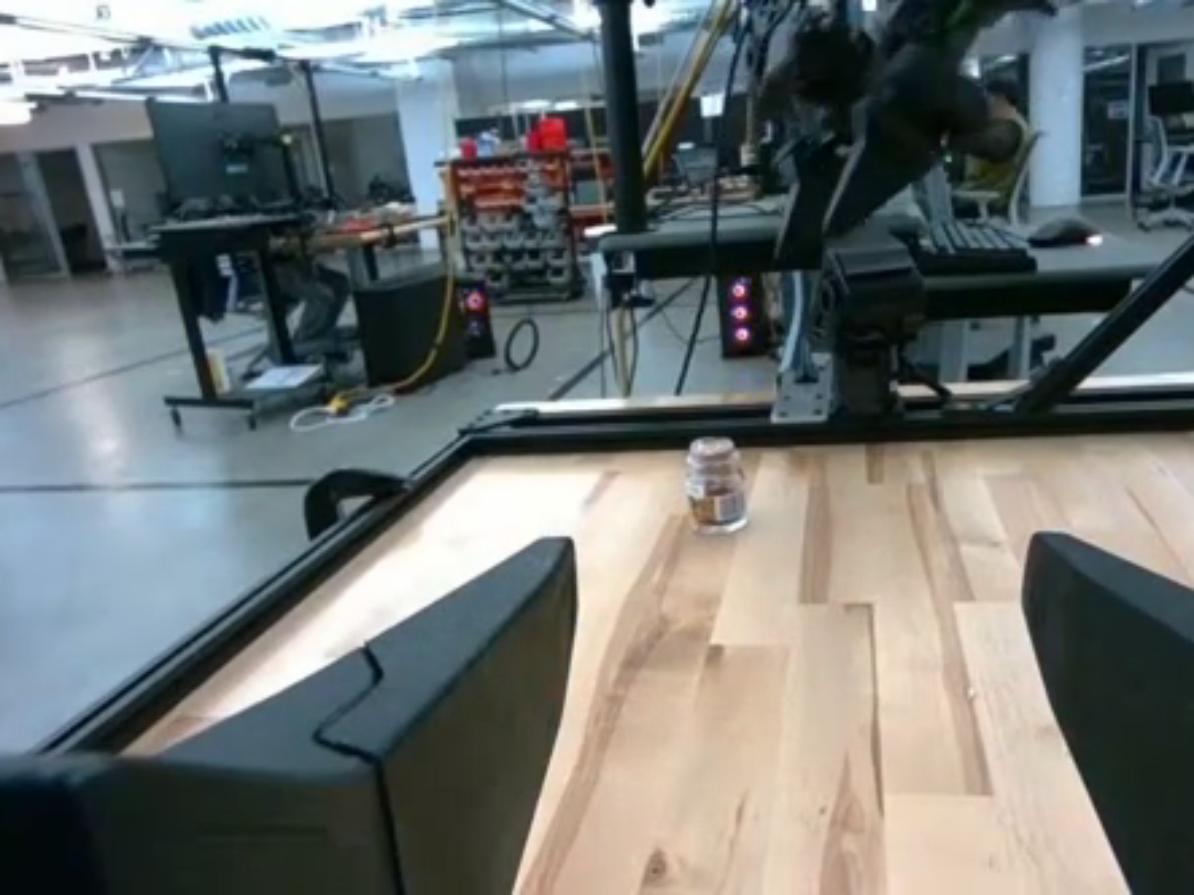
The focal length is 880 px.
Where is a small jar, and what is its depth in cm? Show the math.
Location: (715, 483)
Edges: (715, 438), (715, 529)
Apparent size = 529 - 438 = 91 px
Physical size ≈ 6.4 cm
Distance = focal length · physical size / apparent size = 880 · 6.4 / 91 = 61.9 cm
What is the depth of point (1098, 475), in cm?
64.9
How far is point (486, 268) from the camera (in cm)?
519.5
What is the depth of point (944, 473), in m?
0.682
